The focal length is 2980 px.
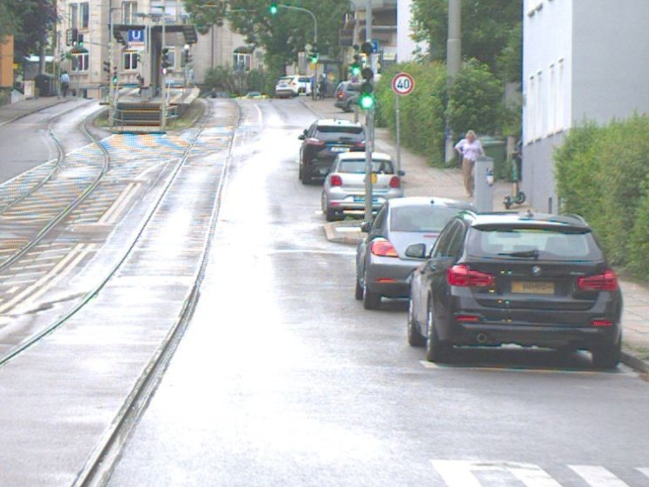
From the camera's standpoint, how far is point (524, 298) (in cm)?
2721

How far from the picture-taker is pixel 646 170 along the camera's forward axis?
152 ft

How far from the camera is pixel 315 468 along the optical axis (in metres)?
16.4

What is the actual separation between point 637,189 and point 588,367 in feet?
66.1

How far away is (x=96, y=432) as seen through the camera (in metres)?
18.5

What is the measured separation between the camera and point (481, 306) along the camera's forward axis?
27.4 m

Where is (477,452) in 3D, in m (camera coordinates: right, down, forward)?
(0.89, 1.21, 17.46)

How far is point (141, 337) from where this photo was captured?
97.0 ft

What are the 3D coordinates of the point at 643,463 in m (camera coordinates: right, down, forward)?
(1.86, 1.28, 17.52)

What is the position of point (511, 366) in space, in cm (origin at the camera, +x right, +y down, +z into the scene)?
(166, 109, 2661)

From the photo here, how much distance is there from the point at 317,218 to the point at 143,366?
36.6m

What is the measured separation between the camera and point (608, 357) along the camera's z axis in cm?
2829

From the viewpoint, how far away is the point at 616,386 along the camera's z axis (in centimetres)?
2434

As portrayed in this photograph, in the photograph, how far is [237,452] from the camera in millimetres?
17316
